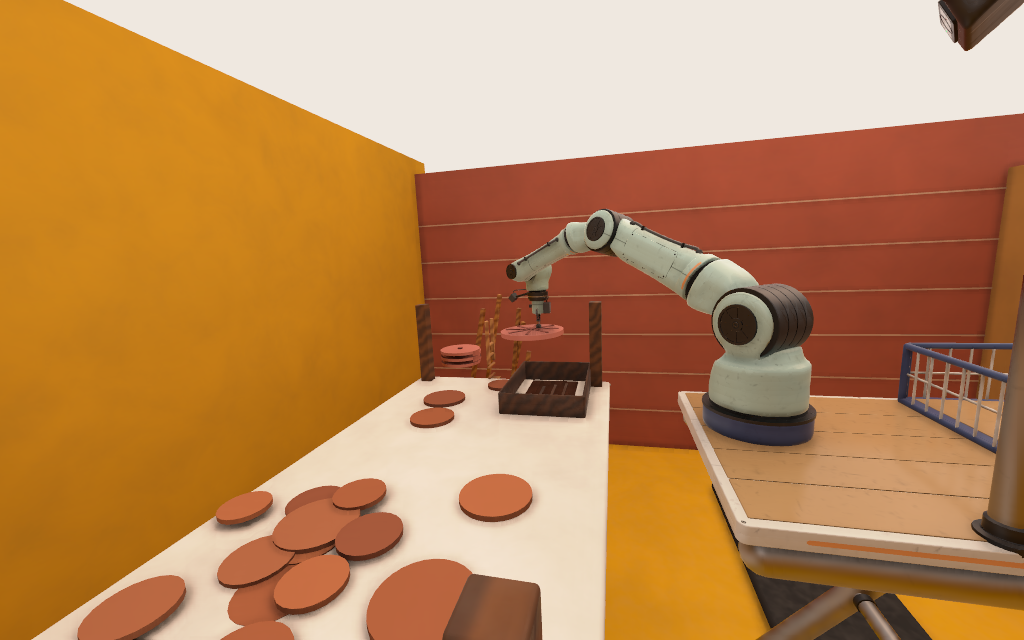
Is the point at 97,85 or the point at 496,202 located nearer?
the point at 97,85

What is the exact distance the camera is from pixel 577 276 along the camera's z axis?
8.550 feet

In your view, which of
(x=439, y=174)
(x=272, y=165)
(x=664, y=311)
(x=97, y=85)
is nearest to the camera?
(x=97, y=85)

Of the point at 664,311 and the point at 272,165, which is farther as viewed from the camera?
the point at 664,311

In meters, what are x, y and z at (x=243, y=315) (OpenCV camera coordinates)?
(-0.969, -0.016, 1.472)

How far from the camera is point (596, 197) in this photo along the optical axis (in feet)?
8.200

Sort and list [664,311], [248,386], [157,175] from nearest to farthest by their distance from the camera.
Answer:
[157,175] → [248,386] → [664,311]

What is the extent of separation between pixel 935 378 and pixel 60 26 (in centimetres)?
378.4

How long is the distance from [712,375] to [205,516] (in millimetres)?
1581

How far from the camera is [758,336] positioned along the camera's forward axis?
64.5 centimetres

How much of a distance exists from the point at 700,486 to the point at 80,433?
2496 millimetres

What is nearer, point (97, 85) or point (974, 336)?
point (97, 85)

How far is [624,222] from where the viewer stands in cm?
94.0

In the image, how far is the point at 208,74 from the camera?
1.349 m

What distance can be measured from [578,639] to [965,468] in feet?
1.907

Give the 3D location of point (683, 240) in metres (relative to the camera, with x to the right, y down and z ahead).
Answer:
(1.019, -0.472, 2.424)

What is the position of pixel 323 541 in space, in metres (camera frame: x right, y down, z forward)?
(-0.343, 0.402, 0.741)

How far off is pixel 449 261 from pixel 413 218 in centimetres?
36.8

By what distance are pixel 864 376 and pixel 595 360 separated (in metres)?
1.874

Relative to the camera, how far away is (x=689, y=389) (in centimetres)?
255.9

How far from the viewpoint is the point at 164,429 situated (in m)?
1.211

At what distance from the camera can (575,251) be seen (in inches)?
42.69

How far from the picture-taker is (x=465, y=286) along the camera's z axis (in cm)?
279.6
